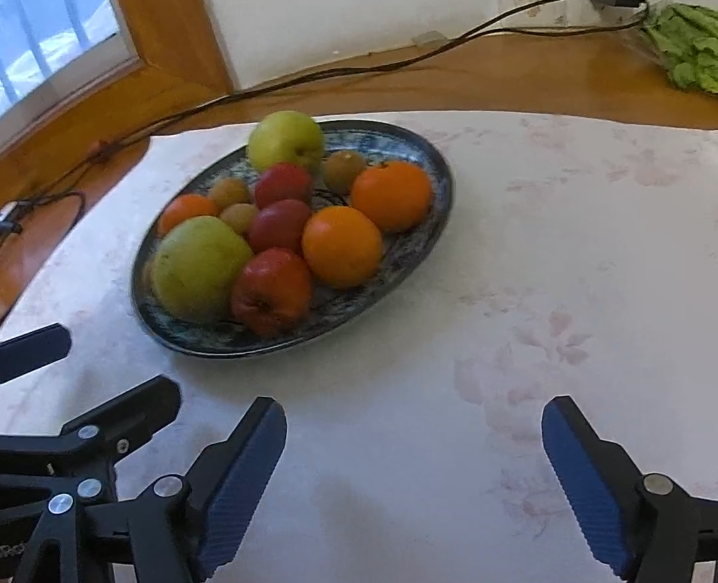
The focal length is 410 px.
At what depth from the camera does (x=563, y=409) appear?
96 mm

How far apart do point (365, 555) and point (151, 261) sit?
18.2 cm

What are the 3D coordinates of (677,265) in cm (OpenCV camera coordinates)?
(14.1, -1.2, 14.3)

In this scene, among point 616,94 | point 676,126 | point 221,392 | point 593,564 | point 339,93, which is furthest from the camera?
point 339,93

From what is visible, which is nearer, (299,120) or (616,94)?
(299,120)

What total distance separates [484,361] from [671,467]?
0.260ft

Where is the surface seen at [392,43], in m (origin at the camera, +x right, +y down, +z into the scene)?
(0.030, -0.294, 0.425)

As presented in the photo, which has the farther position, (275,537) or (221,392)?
(221,392)

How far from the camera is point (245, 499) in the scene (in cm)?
8.6

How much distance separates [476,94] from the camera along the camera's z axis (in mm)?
303

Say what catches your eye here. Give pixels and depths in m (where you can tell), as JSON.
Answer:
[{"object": "white cloth", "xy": [648, 279], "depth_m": 0.144}, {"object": "blue patterned plate", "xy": [422, 159]}]

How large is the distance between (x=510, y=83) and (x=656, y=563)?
1.180 feet

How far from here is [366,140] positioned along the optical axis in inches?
9.55

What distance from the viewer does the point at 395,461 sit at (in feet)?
0.42

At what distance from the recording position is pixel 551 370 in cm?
13.4

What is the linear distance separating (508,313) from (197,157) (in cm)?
28.7

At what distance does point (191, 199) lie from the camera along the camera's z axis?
0.20 m

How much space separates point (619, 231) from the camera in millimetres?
166
